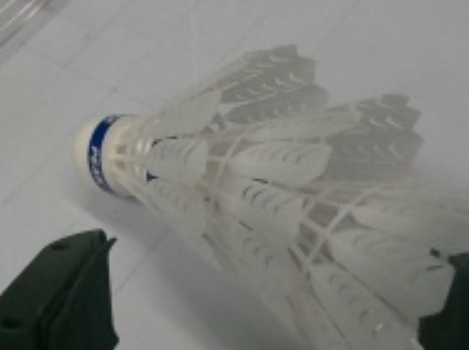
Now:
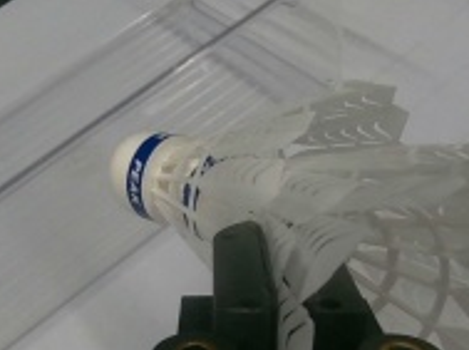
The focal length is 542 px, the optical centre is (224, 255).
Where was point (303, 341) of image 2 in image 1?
moved
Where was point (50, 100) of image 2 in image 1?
out of view
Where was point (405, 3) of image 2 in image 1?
out of view
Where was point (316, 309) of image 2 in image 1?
on the gripper
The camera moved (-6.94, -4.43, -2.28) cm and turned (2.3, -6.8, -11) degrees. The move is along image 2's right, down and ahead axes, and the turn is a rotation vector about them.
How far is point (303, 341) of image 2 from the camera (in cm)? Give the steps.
In image 1: it moved, so can't triangulate
Depth ≈ 8.0 cm
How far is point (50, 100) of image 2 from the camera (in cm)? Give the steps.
In image 1: out of view, so can't triangulate
Depth ≈ 33.0 cm
